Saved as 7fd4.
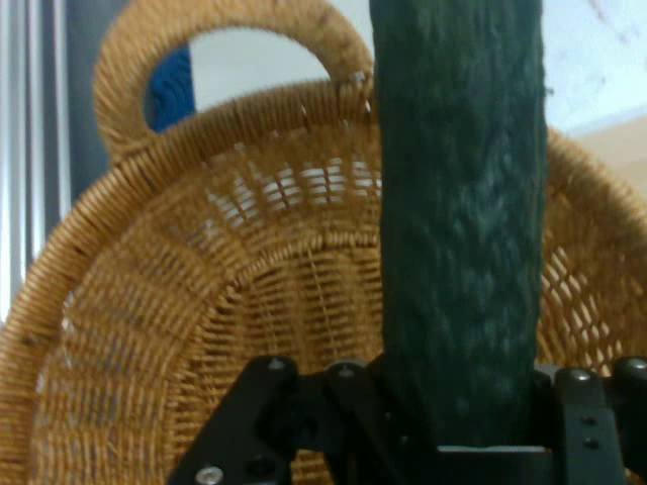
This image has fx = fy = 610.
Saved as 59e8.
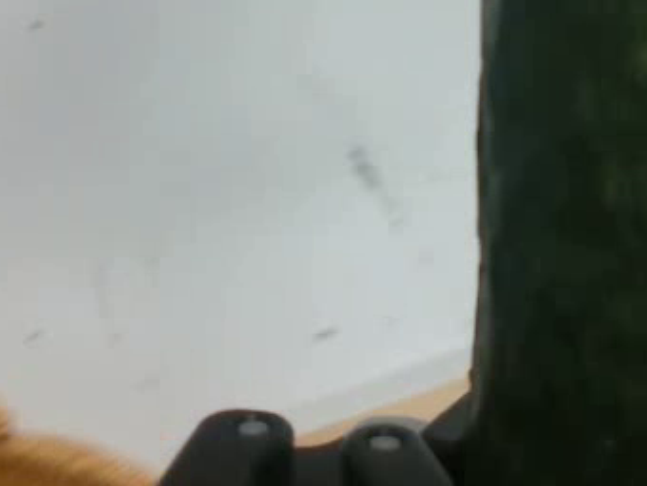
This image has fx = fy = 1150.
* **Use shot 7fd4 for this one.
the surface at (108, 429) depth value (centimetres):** 27.9
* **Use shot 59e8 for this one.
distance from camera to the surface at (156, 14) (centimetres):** 48.2
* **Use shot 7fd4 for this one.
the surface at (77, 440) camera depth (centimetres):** 26.8
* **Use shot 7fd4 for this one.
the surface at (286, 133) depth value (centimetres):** 25.7
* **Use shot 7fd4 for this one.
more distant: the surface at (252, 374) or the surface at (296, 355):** surface at (296, 355)
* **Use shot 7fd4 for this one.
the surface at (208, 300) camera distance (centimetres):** 30.0
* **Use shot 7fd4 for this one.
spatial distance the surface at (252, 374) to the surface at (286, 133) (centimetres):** 14.4
